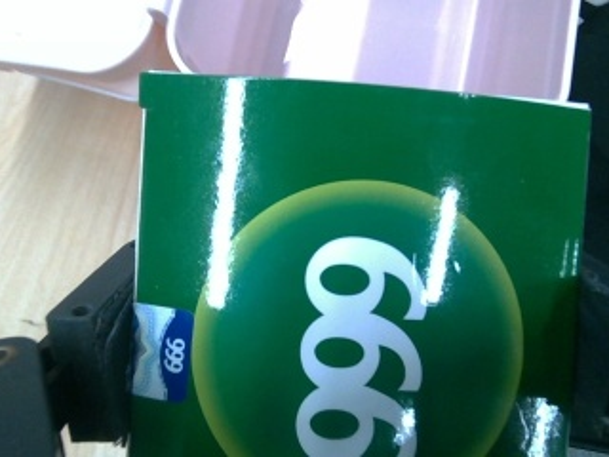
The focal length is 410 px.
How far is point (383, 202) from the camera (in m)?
0.07
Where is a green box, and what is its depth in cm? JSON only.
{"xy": [360, 238], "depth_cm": 7.1}
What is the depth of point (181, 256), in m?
0.07
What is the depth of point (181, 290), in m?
0.07
